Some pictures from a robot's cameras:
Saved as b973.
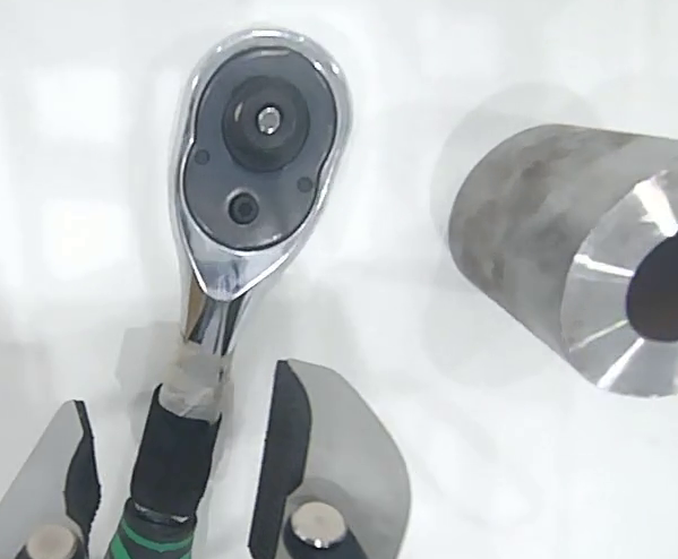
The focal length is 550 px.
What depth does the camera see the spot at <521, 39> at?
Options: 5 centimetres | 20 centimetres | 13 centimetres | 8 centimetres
13 centimetres
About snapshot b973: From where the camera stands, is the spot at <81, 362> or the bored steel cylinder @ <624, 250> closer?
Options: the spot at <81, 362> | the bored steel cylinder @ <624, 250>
the bored steel cylinder @ <624, 250>
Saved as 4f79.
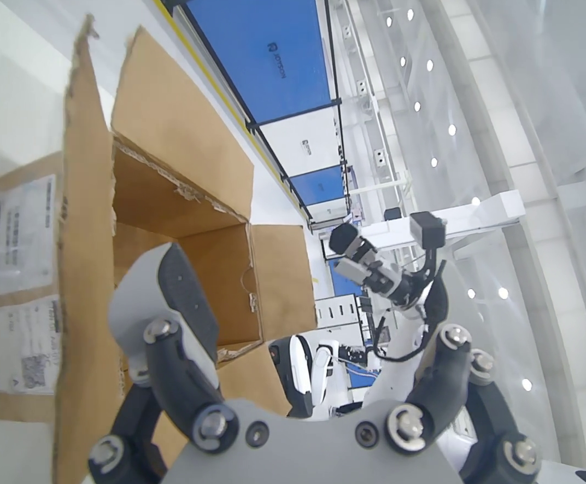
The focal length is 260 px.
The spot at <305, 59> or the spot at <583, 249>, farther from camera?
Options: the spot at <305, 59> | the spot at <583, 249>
the spot at <583, 249>
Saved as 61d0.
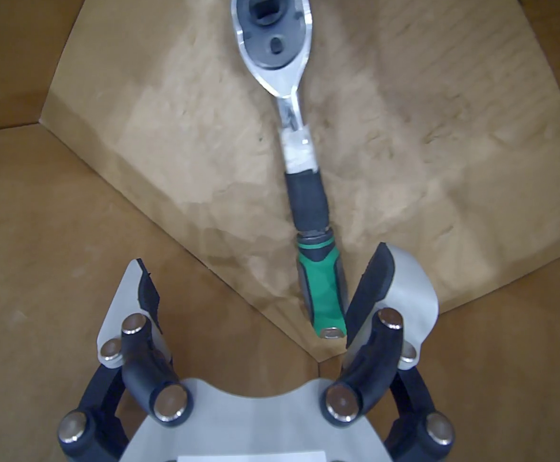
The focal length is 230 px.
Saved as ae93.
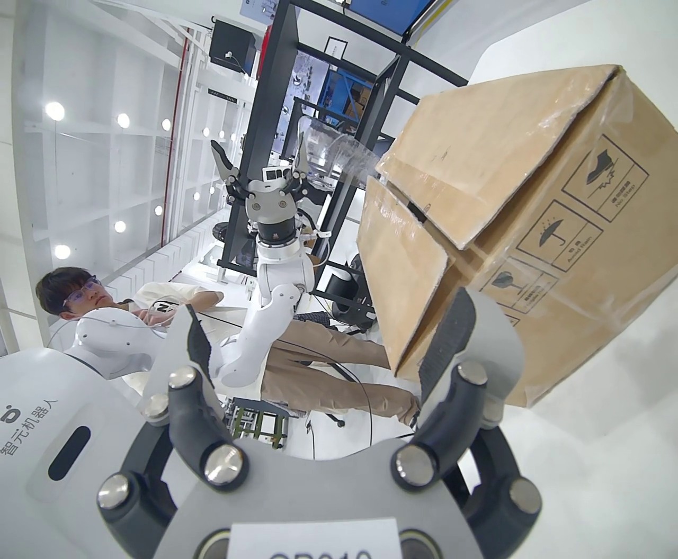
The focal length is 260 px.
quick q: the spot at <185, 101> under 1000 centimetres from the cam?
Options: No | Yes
Yes
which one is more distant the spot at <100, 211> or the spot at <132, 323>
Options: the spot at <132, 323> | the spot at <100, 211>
the spot at <100, 211>
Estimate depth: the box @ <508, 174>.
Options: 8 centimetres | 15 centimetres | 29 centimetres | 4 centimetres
15 centimetres
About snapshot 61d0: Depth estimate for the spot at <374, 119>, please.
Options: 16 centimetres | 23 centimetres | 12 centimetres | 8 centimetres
12 centimetres
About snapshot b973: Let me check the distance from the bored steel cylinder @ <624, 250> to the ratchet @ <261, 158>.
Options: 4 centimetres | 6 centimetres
6 centimetres
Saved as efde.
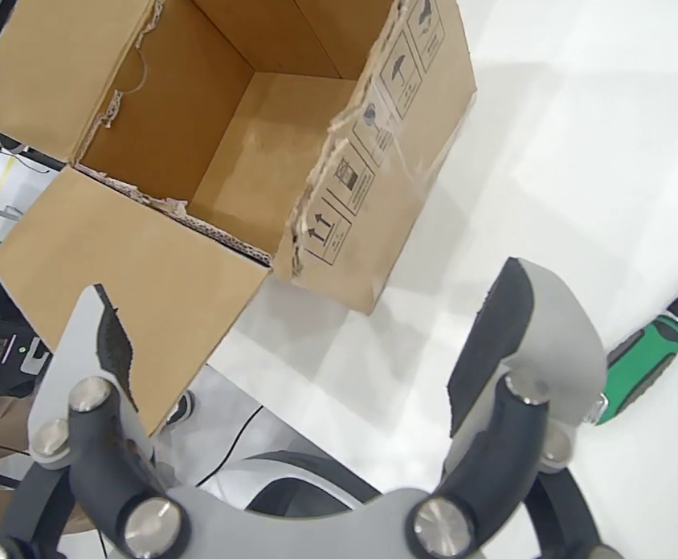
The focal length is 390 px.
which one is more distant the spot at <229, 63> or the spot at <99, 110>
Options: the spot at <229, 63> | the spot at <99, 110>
the spot at <229, 63>
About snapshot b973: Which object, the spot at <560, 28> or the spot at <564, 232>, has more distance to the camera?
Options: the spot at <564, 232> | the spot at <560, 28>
the spot at <560, 28>
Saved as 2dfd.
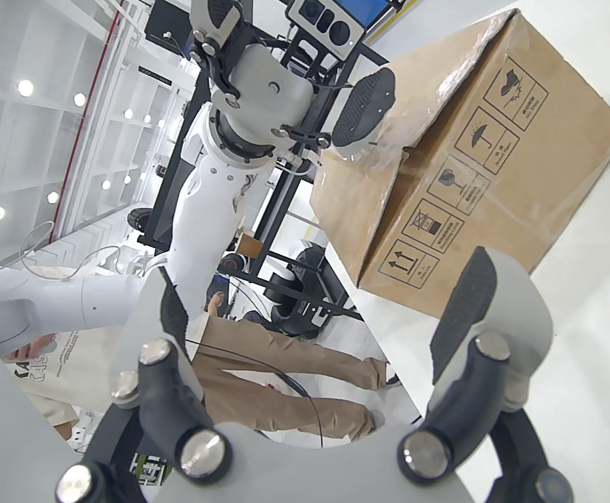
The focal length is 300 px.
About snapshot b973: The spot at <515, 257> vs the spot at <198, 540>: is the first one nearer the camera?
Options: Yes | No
Yes
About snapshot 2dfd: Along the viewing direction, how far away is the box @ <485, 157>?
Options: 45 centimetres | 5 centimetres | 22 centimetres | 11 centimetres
22 centimetres
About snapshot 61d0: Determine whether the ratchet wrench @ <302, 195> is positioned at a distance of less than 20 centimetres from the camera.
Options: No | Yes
Yes
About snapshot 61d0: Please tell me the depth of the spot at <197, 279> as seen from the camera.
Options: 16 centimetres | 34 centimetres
16 centimetres
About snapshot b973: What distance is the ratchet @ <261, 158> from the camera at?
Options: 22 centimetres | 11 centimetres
11 centimetres
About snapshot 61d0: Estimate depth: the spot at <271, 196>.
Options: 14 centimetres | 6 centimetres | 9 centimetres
14 centimetres
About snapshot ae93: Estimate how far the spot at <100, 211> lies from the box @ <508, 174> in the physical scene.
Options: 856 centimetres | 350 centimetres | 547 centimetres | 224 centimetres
547 centimetres
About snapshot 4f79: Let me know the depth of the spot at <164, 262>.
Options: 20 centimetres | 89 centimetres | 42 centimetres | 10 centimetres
10 centimetres
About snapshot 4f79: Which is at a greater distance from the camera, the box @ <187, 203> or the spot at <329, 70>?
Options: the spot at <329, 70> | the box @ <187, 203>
the spot at <329, 70>
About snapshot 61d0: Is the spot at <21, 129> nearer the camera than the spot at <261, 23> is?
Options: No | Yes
No
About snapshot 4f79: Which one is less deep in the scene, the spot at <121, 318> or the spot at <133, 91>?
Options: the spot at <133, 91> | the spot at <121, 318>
the spot at <121, 318>
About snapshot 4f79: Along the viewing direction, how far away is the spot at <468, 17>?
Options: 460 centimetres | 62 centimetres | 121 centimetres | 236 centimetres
460 centimetres
